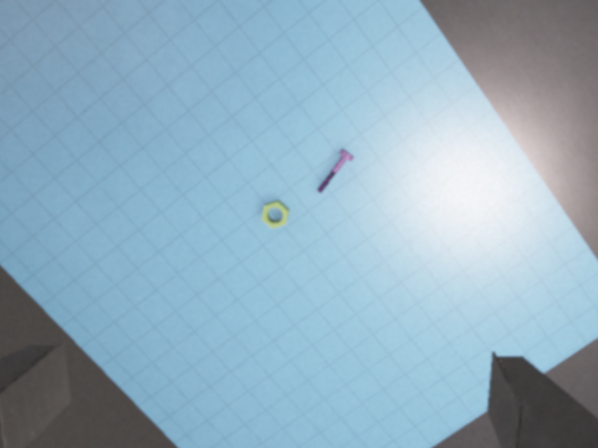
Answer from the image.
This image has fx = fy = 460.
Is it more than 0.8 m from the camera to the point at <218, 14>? no
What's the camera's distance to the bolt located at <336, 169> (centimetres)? Its depth is about 35.4 cm.
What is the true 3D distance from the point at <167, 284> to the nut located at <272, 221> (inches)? Approximately 4.1 in.
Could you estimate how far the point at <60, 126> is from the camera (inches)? 15.0 in, roughly.
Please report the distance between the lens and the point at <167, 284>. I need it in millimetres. About 406 mm from the camera.
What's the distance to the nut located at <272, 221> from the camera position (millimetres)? Roughly 373 mm from the viewpoint.
